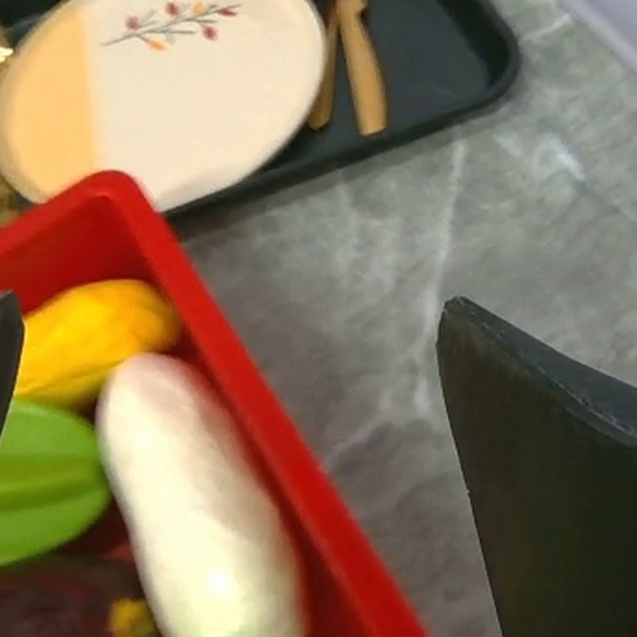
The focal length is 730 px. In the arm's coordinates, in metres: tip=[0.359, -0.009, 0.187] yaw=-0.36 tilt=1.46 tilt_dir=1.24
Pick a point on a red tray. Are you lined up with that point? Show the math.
Red tray: at (97, 232)
Going straight down, the gripper lands at: (313, 455)
Offset right in the picture: about -0.095 m
Offset up in the picture: about 0.108 m
Picture right, in the arm's axes = (cos(yaw), sin(yaw)) = (cos(-0.36), sin(-0.36)) = (0.936, -0.352)
Picture up, in the arm's axes = (-sin(yaw), cos(yaw)) = (0.352, 0.936)
Move = offset right * picture right + offset up * picture up = -0.095 * (0.936, -0.352) + 0.108 * (0.352, 0.936) = (-0.051, 0.135) m
Target = tip + move = (0.359, -0.009) + (-0.051, 0.135) = (0.308, 0.126) m
Length of the move = sqrt((-0.051)^2 + 0.135^2) = 0.144 m
Lined up (within 0.02 m)? 0.144 >= 0.02, so no
